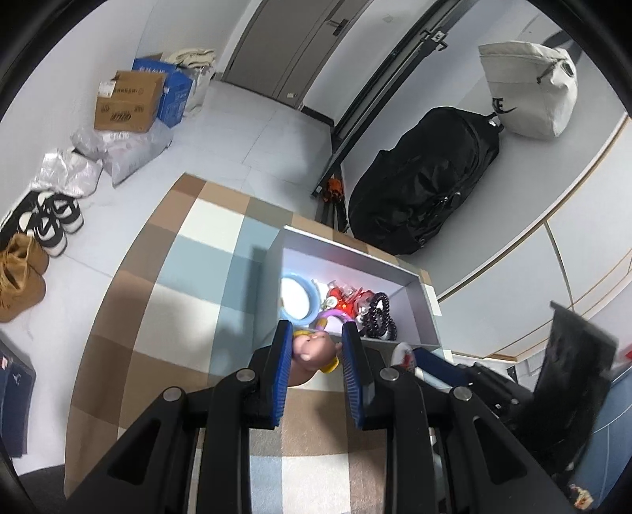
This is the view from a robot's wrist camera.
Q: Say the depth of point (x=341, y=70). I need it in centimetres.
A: Approx. 167.5 cm
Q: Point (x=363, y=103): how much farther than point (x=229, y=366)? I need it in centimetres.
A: Approx. 144.5 cm
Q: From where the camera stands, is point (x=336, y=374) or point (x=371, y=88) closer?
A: Point (x=336, y=374)
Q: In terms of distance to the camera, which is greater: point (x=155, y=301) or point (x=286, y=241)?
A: Point (x=286, y=241)
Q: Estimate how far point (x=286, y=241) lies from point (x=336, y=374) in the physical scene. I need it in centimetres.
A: Approx. 13.7 cm
